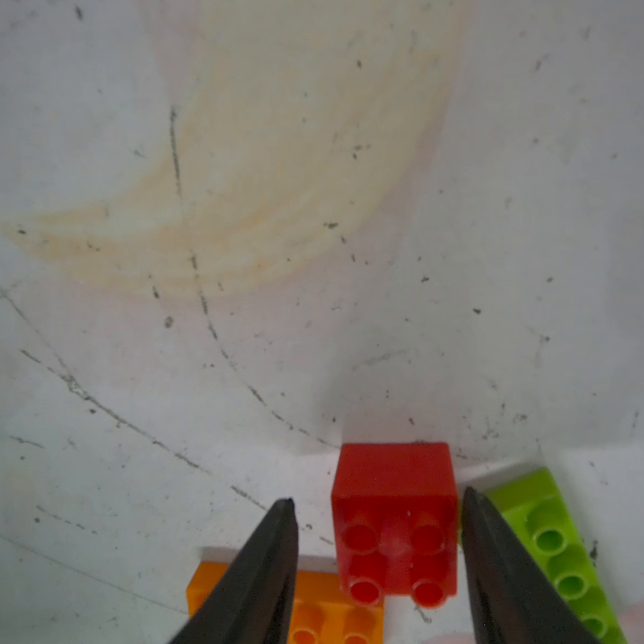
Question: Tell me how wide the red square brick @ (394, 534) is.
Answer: 0.030 m

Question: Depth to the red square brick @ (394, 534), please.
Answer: 0.090 m

